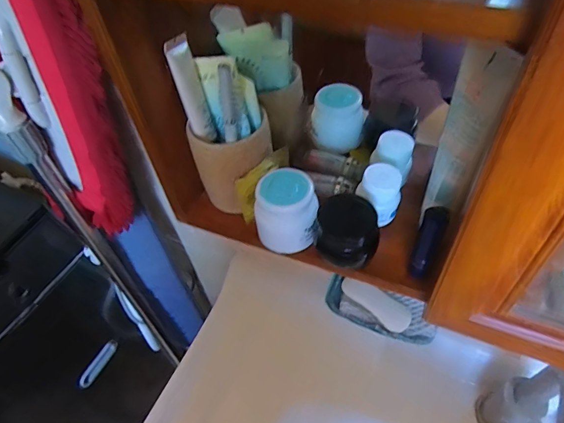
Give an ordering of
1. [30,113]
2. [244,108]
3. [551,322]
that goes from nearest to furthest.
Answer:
[551,322] → [244,108] → [30,113]

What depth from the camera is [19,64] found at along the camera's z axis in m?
0.405

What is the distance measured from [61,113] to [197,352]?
0.348 meters

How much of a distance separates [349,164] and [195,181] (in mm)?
154

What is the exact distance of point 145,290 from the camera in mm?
712

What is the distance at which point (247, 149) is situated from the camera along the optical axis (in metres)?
0.340

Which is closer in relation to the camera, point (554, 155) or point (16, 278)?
point (554, 155)

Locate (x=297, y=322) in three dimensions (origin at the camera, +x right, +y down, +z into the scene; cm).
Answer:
(2.3, 16.3, 58.2)

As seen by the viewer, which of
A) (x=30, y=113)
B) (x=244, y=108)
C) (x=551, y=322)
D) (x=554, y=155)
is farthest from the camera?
(x=30, y=113)

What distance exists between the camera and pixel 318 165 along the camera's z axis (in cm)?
40.9

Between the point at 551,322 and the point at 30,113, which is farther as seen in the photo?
the point at 30,113

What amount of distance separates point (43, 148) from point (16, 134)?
0.107ft

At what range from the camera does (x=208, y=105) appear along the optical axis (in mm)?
347

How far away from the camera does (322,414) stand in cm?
53.2

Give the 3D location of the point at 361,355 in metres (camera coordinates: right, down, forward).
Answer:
(0.110, 0.201, 0.556)

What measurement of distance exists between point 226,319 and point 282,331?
0.275 ft

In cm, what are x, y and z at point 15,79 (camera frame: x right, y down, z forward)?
(-27.5, -13.6, 41.2)

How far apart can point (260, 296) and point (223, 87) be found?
0.366 m

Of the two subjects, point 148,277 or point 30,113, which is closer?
point 30,113

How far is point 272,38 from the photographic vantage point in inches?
14.16

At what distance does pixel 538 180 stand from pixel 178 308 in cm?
70.5

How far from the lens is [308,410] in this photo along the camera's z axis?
1.756ft

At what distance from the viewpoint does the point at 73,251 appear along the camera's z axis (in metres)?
0.641
